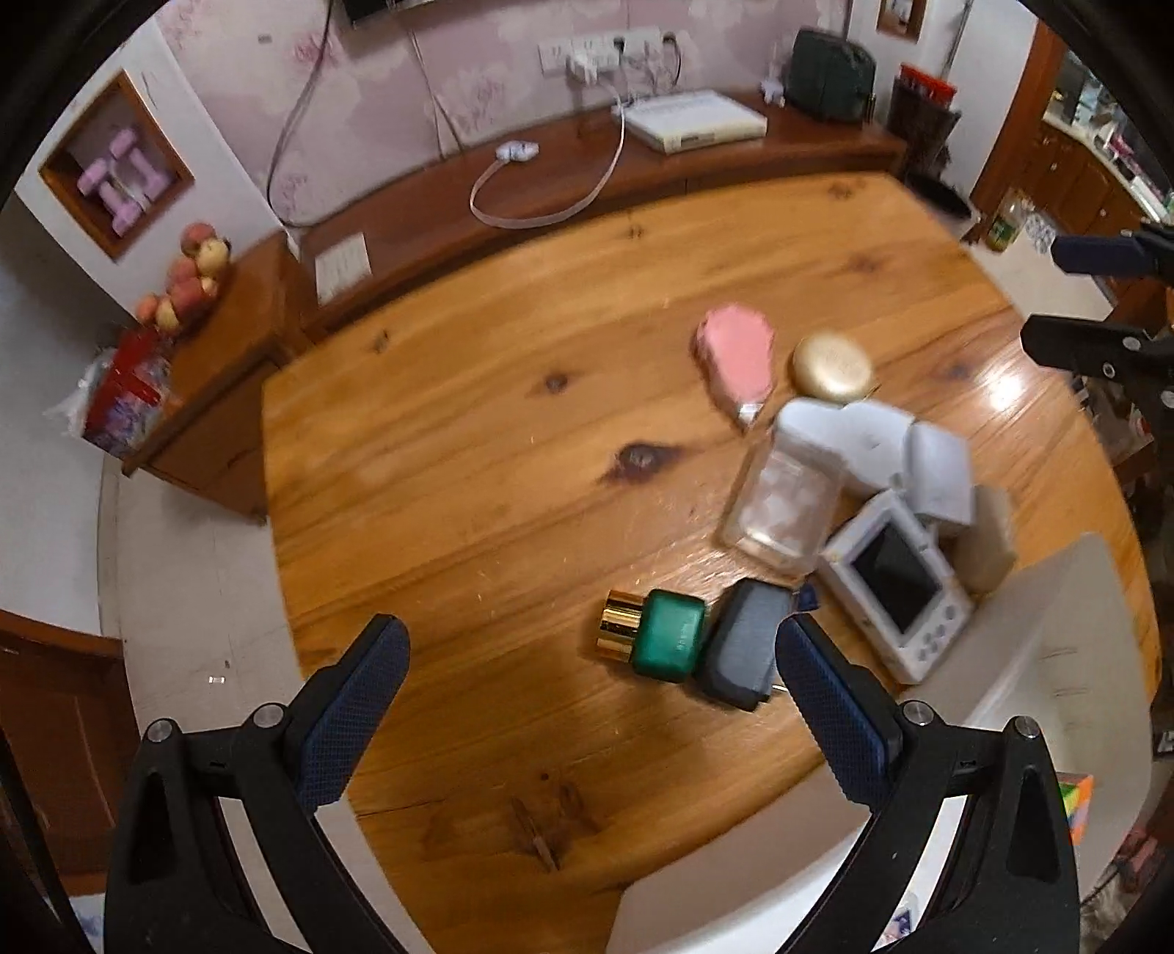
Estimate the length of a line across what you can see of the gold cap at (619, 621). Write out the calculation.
Physical size: about 2.9 cm
Edge pixels: (610, 658), (627, 593)
Size in pixels = sqrt((627 - 610)^2 + (658 - 593)^2) = 67 px
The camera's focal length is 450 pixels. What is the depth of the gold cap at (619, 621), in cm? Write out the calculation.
Depth = focal length * physical size / size in pixels = 450 * 2.9 / 67 = 19.5 cm
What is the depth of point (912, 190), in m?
0.86
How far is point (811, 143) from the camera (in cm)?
79.1
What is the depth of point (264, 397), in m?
0.28
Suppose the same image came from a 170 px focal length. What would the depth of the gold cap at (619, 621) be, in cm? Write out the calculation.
Depth = focal length * physical size / size in pixels = 170 * 2.9 / 67 = 7.4 cm
